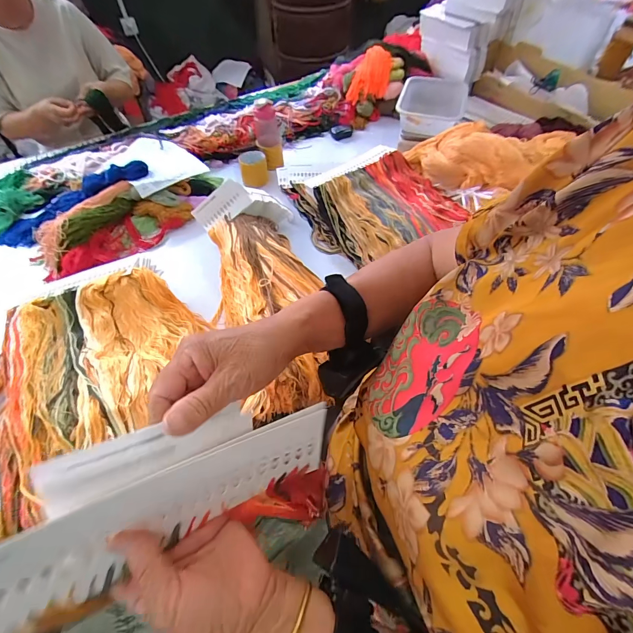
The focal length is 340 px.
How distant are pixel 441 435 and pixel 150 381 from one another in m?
0.542

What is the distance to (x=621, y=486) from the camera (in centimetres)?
12.2

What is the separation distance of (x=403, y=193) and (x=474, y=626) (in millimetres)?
936

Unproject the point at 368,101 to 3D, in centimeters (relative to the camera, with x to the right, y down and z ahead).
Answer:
(20.1, -84.3, 132.6)

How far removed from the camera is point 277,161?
1.170 m

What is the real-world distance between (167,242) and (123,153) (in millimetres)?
404

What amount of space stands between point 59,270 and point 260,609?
92.2 cm

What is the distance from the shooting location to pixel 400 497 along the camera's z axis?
20.6cm

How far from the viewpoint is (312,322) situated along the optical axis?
0.280 metres

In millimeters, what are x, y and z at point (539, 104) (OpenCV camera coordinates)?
(782, -748, 1198)

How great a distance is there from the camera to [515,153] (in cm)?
93.2

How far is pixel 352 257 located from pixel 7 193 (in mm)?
1047

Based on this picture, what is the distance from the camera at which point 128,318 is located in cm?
67.9

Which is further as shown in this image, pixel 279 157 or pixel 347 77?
pixel 347 77

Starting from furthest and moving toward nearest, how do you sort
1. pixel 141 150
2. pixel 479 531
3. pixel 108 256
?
pixel 141 150 → pixel 108 256 → pixel 479 531

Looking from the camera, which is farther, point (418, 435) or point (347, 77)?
point (347, 77)

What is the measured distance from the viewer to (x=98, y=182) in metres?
0.907

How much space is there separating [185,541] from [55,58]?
5.629 feet

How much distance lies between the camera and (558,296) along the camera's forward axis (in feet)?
0.593

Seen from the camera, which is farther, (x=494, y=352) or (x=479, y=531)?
(x=494, y=352)

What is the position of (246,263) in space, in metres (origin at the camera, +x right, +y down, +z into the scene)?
(-0.163, -0.122, 0.772)

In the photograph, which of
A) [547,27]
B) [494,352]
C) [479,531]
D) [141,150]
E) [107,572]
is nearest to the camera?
[479,531]

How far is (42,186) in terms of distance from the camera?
41.42 inches
